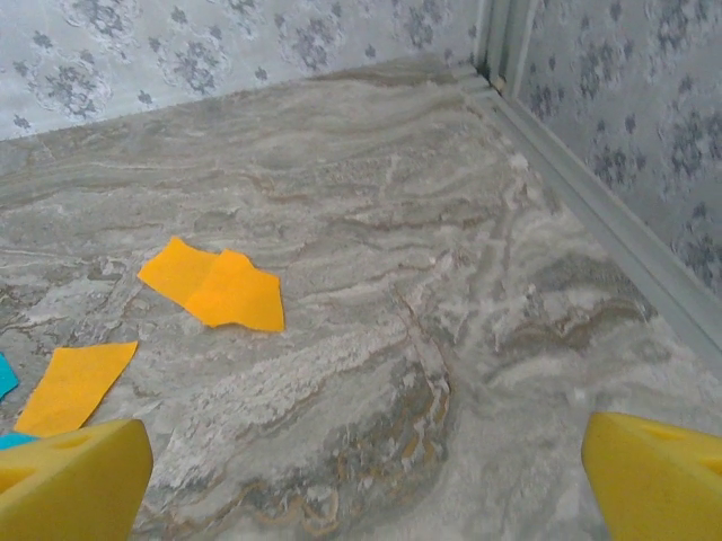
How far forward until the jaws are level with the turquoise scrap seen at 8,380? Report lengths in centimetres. 13.3
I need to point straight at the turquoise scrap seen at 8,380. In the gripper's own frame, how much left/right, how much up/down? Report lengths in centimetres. left: 20.6, down: 9.4
